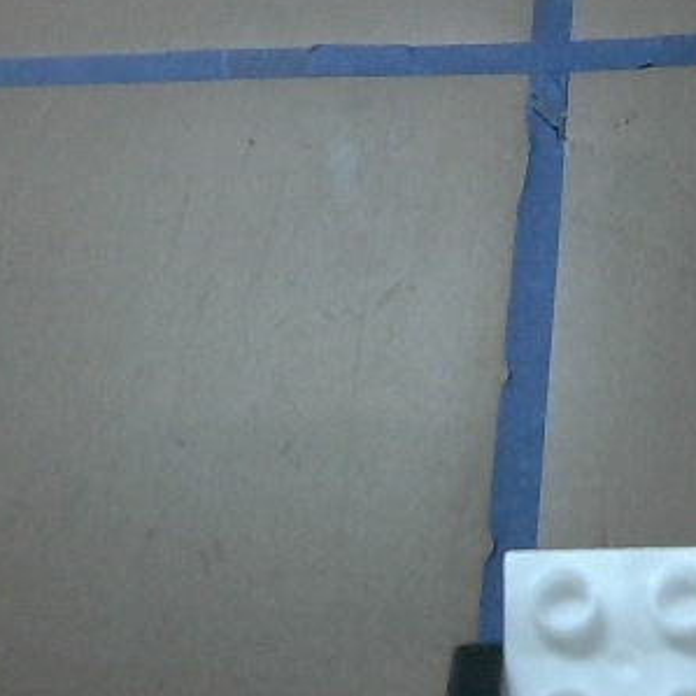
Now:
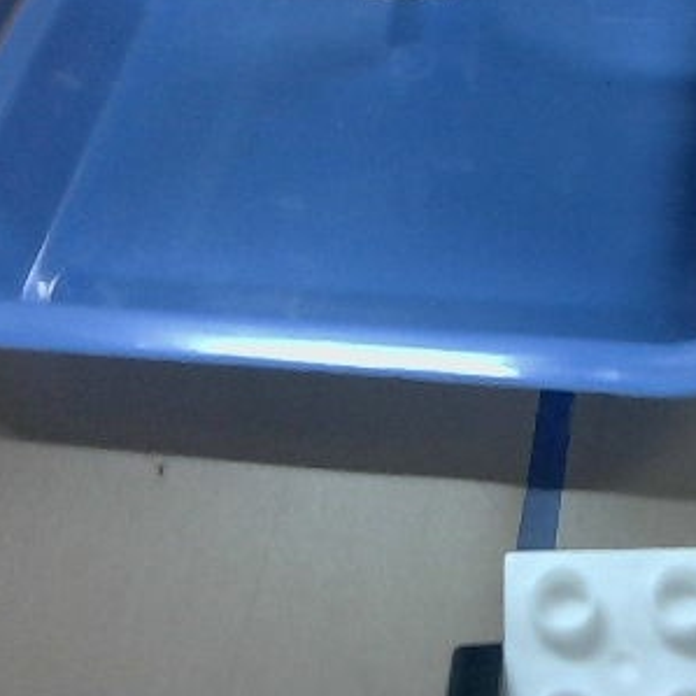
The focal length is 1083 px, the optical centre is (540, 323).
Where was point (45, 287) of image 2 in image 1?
out of view
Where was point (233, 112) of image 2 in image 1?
out of view
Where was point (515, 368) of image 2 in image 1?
out of view
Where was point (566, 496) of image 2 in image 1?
out of view
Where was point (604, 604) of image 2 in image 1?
moved
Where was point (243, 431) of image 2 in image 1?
out of view
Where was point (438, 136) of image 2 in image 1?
out of view
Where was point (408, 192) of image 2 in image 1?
out of view
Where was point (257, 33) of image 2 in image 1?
out of view
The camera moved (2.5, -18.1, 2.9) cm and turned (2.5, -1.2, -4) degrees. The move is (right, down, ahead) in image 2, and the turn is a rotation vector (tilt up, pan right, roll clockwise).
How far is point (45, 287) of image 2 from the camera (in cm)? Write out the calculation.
Same point in image 1: out of view, so can't triangulate
Depth ≈ 34.3 cm
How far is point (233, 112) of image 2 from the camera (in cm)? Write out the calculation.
Same point in image 1: out of view, so can't triangulate
Depth ≈ 37.6 cm
